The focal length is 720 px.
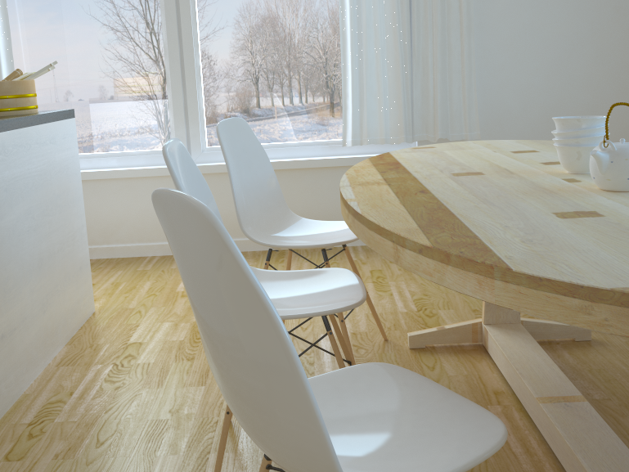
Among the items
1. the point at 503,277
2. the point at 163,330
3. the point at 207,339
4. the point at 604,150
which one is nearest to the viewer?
the point at 207,339

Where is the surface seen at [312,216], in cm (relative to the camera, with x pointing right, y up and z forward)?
(-2, 12, 436)

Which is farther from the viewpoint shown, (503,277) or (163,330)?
(163,330)

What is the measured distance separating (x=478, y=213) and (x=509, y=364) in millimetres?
970

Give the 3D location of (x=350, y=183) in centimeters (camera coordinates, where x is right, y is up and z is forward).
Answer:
(10, 15, 210)

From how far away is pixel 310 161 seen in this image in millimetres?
4235

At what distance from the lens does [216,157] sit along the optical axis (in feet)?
14.2

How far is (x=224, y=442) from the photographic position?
6.14 feet

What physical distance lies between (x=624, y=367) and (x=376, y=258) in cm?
173

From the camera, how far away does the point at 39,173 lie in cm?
275

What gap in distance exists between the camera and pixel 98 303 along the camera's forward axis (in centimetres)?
352

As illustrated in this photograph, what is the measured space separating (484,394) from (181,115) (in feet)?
8.60

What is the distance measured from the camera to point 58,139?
2975 mm

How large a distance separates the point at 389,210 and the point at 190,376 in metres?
1.26

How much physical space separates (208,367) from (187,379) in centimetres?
11

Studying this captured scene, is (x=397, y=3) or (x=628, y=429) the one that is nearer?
(x=628, y=429)

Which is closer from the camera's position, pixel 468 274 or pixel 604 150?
pixel 468 274

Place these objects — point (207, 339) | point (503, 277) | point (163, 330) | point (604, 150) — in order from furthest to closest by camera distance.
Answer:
point (163, 330)
point (604, 150)
point (503, 277)
point (207, 339)

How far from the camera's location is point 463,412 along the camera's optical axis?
1260mm

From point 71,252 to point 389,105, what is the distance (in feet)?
6.45

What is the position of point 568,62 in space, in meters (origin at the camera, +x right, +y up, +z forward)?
(1.46, 1.00, 4.18)

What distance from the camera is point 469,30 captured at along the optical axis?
4064mm

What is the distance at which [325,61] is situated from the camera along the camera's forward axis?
4247 millimetres
